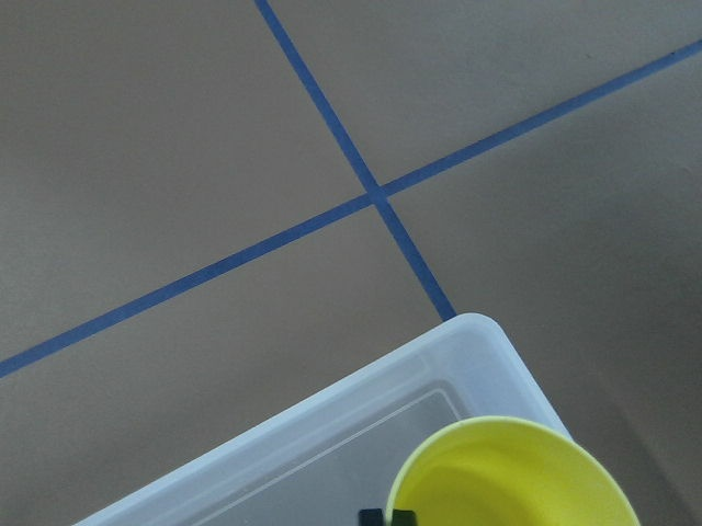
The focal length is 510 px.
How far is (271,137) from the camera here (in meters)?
0.379

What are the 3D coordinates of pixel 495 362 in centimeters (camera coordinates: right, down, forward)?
(6.5, 4.3, 23.0)

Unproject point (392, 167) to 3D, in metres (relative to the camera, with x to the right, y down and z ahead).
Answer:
(0.029, -0.071, 0.367)

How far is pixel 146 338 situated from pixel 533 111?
317mm

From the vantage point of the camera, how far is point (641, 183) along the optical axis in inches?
14.00

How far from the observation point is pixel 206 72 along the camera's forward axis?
0.403m

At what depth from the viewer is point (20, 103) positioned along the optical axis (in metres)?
0.398

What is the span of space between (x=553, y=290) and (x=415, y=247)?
9.3 centimetres

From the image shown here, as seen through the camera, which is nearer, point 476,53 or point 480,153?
point 480,153

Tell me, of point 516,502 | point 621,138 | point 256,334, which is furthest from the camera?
point 621,138

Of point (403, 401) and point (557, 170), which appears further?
point (557, 170)

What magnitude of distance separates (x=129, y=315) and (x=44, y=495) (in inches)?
4.47

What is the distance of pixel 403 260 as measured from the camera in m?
0.340

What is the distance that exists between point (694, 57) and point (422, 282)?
0.287m

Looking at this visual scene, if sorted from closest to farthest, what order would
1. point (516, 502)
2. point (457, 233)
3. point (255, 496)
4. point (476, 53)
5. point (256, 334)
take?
1. point (516, 502)
2. point (255, 496)
3. point (256, 334)
4. point (457, 233)
5. point (476, 53)

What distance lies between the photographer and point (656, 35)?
0.403 meters

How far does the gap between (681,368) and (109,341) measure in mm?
356

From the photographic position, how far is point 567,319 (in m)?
0.322

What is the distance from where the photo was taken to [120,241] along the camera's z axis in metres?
0.351

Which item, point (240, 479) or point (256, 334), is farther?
point (256, 334)

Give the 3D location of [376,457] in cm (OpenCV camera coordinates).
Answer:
(1.5, 11.1, 29.5)

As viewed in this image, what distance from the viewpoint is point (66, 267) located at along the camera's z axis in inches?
13.60
